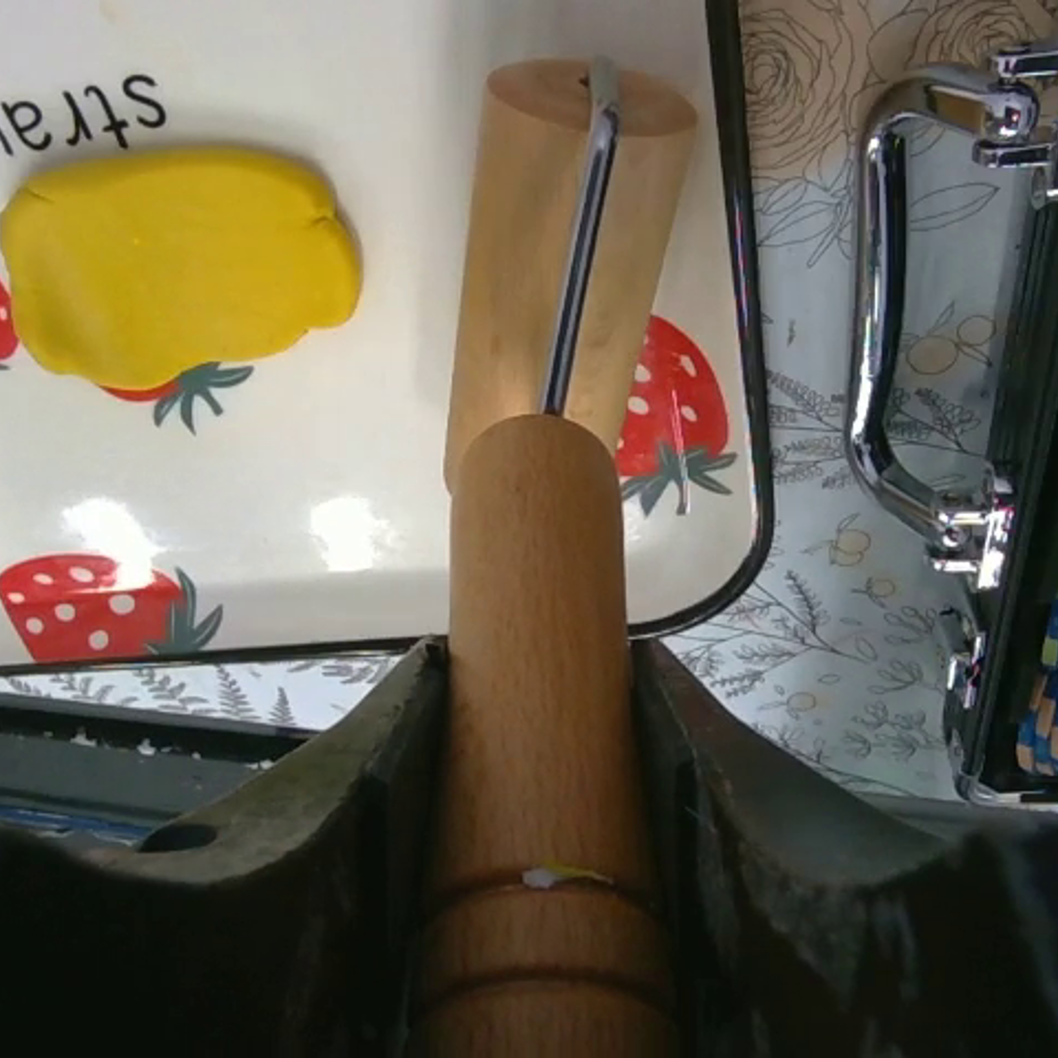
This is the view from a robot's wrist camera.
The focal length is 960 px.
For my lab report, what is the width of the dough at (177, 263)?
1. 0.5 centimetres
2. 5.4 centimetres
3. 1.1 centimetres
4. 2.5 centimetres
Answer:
2
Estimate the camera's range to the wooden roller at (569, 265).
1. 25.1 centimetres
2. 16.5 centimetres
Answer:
2
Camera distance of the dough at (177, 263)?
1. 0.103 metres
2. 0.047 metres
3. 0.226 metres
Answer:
3
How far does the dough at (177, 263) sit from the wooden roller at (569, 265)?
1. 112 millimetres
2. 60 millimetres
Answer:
1
